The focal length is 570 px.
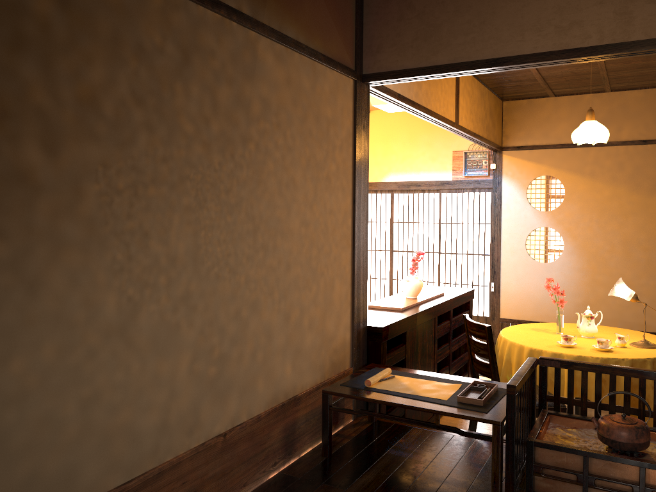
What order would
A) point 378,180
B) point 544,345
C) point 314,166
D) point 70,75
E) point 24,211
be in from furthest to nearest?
1. point 378,180
2. point 544,345
3. point 314,166
4. point 70,75
5. point 24,211

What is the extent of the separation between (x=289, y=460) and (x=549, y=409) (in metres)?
1.87

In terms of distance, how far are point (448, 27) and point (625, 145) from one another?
13.0ft

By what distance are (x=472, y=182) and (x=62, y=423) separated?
5979 millimetres

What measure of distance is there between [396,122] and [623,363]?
14.4 feet

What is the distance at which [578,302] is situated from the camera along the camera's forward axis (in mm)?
6406

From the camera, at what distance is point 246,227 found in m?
2.44

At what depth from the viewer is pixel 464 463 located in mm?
2782

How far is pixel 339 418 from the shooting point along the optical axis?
321cm

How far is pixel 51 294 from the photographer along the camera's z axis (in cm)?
164

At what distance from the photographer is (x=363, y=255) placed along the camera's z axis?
3.44 meters

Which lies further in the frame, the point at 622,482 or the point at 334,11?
the point at 334,11

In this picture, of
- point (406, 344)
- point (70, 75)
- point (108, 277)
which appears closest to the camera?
point (70, 75)

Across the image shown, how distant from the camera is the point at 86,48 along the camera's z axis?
67.8 inches

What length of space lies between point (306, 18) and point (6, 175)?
1.77 meters

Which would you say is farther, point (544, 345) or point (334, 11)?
point (544, 345)

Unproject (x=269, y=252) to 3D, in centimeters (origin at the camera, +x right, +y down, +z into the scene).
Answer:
(-27, 10, 259)

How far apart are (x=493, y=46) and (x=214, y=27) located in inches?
61.0

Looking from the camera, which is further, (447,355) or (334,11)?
(447,355)

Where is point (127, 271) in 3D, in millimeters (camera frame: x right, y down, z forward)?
(-663, 138, 1875)

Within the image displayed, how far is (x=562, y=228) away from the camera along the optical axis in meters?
6.48

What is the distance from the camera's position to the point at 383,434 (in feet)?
10.3

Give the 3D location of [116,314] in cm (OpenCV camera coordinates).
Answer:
(-68, 28, 184)
